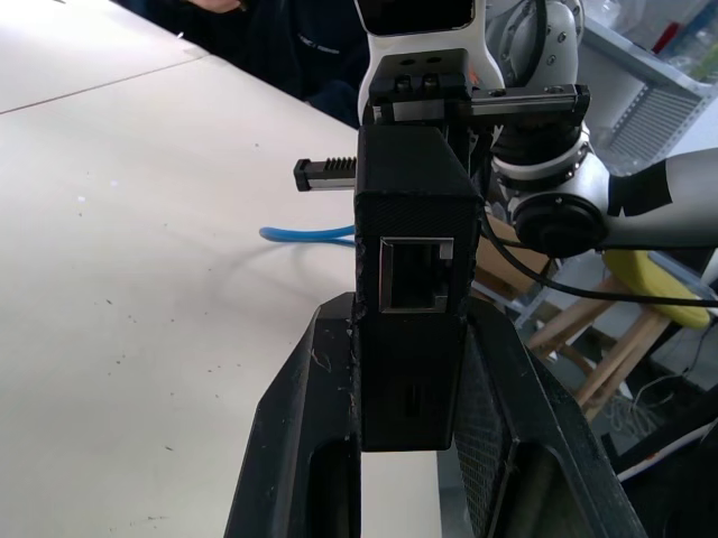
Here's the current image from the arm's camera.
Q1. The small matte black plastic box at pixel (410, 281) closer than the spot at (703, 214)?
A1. Yes.

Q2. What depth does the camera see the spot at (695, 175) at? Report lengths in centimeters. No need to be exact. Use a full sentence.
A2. The range from the camera to the spot at (695, 175) is 30cm.

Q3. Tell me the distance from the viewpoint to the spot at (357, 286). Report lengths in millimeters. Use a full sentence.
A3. Relative to the camera, the spot at (357, 286) sits at a depth of 80mm.

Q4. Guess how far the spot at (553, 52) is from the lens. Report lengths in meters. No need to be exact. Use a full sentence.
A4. The range from the camera to the spot at (553, 52) is 0.23m.

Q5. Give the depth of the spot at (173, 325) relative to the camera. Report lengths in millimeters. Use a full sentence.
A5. The spot at (173, 325) sits 240mm from the camera.

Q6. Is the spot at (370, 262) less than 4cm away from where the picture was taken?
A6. No.

